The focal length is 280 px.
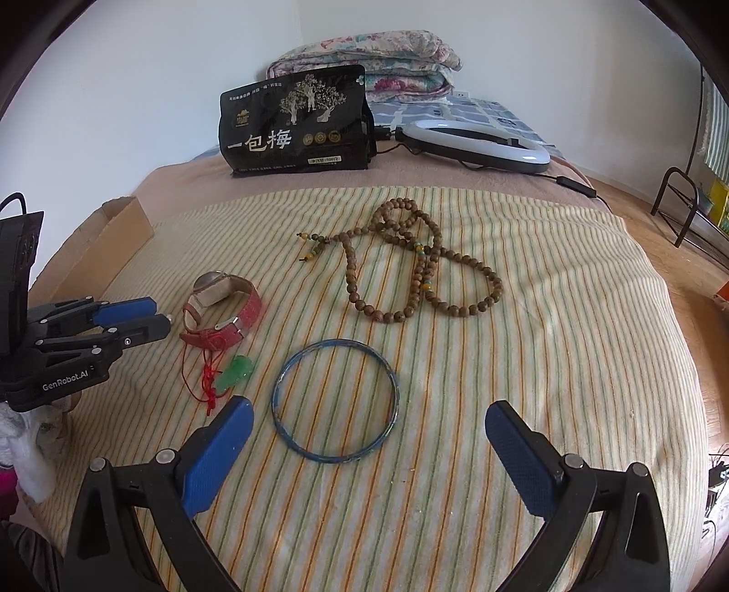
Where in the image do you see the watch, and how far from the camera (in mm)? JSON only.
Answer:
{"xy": [223, 310], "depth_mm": 191}

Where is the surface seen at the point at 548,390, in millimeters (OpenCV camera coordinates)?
(105, 42, 134)

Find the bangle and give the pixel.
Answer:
(336, 401)

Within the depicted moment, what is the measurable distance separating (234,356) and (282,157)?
1.000ft

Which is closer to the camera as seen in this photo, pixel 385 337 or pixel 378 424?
pixel 378 424

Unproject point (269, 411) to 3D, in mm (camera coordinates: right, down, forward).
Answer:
(-53, 52, 142)

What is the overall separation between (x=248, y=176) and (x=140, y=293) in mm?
255

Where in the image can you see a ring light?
(474, 145)

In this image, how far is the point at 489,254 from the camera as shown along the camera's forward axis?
0.204m

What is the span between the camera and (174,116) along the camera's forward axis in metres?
0.507

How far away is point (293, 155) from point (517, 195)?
297 millimetres

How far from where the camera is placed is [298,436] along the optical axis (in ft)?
0.437

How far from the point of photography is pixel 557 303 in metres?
0.167

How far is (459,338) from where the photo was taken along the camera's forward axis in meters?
0.160

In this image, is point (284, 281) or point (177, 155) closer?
point (284, 281)

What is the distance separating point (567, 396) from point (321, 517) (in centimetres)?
14.9

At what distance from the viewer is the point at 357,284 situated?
19.4 centimetres

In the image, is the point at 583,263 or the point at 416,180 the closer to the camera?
the point at 583,263

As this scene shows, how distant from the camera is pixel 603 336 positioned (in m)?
0.147

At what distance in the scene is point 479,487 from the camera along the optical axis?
107 mm
